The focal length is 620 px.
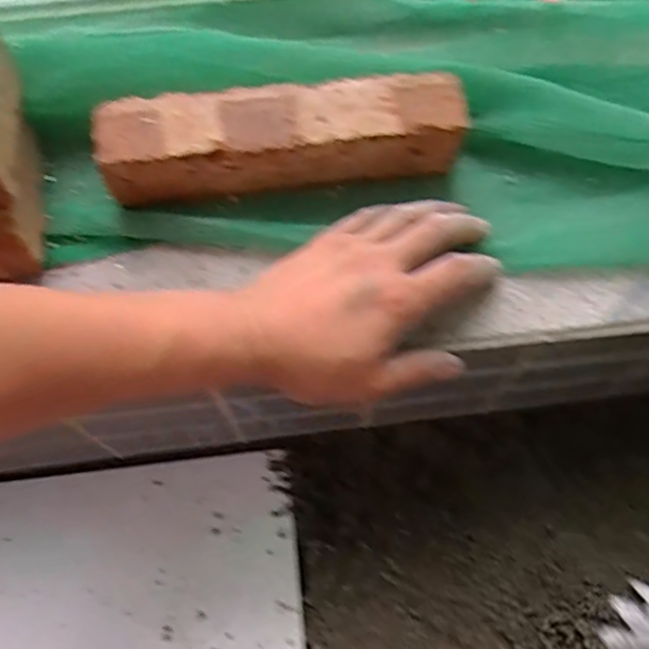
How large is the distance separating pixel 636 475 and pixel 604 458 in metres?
0.026

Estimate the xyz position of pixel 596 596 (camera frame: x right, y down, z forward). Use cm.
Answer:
(20.2, 20.1, 45.7)

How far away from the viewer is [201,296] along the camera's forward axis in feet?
1.030

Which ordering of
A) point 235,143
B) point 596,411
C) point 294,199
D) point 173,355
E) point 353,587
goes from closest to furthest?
point 173,355 < point 235,143 < point 294,199 < point 353,587 < point 596,411

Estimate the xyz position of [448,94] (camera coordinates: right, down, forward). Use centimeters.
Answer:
(7.6, -14.0, 37.5)

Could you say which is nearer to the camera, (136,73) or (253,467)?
(136,73)

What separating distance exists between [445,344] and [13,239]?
0.255 meters

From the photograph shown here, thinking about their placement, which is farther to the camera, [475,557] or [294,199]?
[475,557]

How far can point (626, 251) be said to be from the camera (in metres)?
0.383

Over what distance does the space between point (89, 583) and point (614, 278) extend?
16.94 inches

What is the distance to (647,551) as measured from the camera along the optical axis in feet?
1.544

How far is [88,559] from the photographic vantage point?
475 mm

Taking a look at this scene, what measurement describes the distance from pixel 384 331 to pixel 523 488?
9.74 inches

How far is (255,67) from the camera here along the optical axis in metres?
0.503

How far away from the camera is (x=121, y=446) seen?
475mm

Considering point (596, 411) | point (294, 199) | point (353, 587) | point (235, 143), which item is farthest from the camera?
point (596, 411)

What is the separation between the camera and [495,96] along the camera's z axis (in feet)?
1.267

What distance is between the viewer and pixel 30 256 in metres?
0.365

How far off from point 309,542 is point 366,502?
55 mm

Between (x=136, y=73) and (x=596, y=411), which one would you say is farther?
(x=596, y=411)

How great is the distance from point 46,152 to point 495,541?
1.412ft

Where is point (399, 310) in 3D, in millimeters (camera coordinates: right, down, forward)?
(40, -7, 327)

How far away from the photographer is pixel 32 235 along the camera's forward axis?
366 millimetres
